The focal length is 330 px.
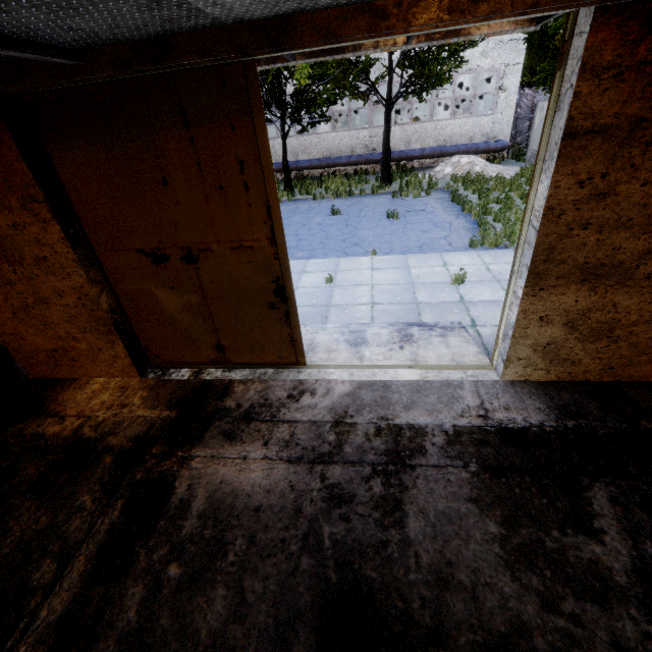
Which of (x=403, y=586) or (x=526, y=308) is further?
(x=526, y=308)

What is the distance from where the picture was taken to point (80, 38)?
7.89ft

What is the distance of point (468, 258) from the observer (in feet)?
30.1

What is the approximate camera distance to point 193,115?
3484mm

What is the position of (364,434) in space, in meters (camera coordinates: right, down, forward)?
(0.47, 1.34, 4.03)

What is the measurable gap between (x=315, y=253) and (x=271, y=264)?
6.60 m

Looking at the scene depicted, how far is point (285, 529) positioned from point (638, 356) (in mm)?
4709

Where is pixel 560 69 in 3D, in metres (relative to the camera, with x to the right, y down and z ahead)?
(2.12, -2.32, 2.95)

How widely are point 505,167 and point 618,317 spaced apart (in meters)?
19.5

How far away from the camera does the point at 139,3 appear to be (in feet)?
6.26

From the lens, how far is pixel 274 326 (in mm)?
4879

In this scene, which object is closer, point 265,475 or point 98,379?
point 265,475

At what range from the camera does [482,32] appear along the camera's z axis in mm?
3887

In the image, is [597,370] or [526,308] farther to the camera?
[597,370]

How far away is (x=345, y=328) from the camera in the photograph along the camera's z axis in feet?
21.9

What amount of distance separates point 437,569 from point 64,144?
5.89 m

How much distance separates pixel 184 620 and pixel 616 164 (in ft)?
18.1

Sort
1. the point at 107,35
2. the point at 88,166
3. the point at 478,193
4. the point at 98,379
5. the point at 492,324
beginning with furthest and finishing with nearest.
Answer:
the point at 478,193, the point at 492,324, the point at 98,379, the point at 88,166, the point at 107,35

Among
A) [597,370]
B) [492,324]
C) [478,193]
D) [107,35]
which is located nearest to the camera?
[107,35]

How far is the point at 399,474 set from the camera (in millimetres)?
3547

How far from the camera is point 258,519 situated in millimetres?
3295

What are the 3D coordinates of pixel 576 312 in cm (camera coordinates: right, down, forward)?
(298, -16, 388)

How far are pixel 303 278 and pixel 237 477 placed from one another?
245 inches
